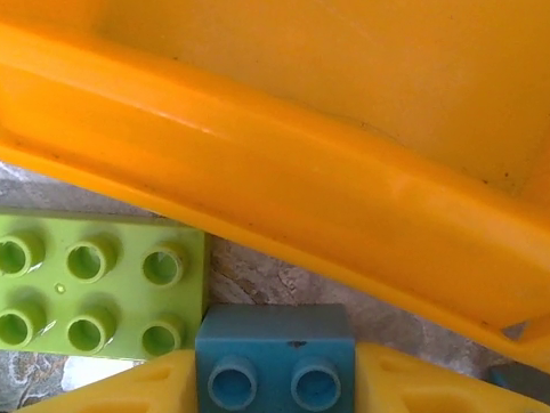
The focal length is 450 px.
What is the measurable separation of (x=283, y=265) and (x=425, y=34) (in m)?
0.06

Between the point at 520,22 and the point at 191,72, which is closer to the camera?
the point at 191,72

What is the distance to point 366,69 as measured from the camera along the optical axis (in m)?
0.10

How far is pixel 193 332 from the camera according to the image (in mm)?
98

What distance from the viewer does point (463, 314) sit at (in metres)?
0.07

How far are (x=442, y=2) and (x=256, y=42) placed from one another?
1.56 inches

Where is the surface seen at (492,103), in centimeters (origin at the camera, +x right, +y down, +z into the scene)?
(4.6, -2.2, 9.4)

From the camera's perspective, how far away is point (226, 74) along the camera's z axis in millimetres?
96

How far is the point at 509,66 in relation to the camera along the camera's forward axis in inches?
3.65

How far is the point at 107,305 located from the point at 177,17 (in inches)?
2.54

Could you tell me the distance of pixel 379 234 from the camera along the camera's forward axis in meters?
0.06

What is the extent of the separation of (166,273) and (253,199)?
0.04 metres

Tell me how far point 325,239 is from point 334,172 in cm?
1.3

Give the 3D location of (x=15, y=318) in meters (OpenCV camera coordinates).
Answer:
(-0.059, 0.025, 0.100)

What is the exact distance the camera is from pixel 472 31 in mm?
92

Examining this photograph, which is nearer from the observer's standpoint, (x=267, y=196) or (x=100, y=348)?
(x=267, y=196)

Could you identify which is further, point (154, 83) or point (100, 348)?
point (100, 348)

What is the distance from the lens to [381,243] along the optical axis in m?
0.06

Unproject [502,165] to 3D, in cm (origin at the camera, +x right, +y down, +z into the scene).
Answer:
(5.0, -0.9, 9.7)

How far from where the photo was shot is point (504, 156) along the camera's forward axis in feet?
0.32

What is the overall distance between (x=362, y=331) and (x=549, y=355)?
0.04 meters
